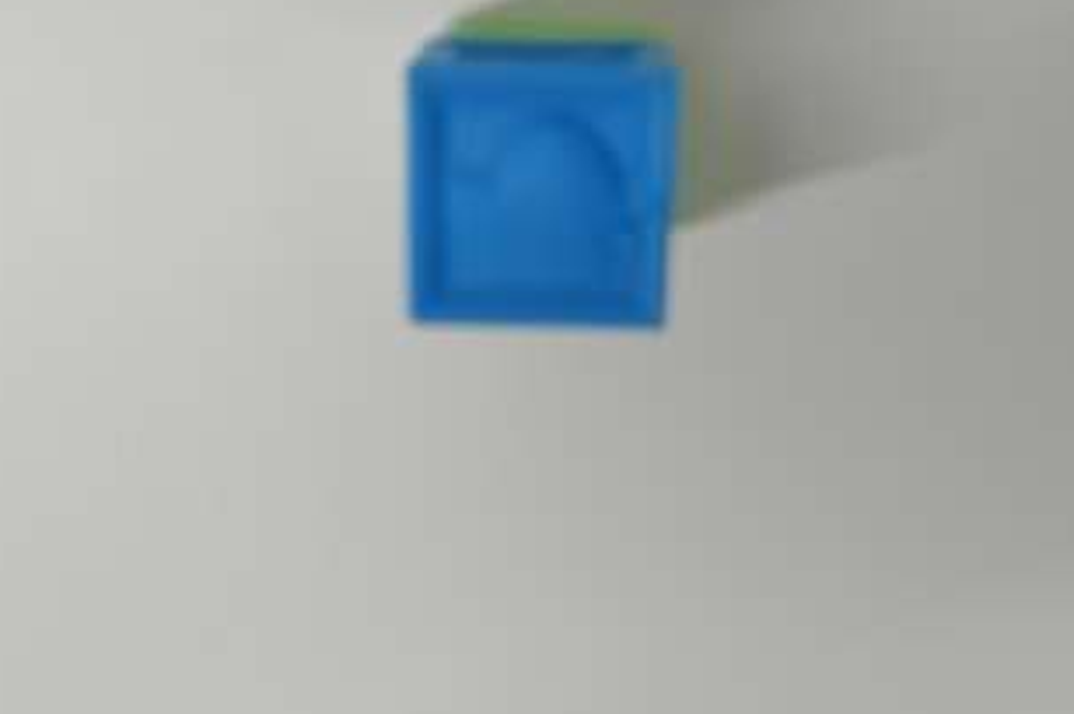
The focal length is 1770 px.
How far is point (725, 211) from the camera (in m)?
0.46
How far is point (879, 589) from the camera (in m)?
0.49
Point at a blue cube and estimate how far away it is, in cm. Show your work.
Location: (543, 141)
Edge pixels: (412, 180), (674, 185)
Span in the image = √((674 − 412)² + (185 − 180)²) = 262 px
Physical span ≈ 5.3 cm
Distance from the camera = focal length × physical span ÷ span in the image = 1770 × 5.3 ÷ 262 = 35.8 cm
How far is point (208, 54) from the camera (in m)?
0.45
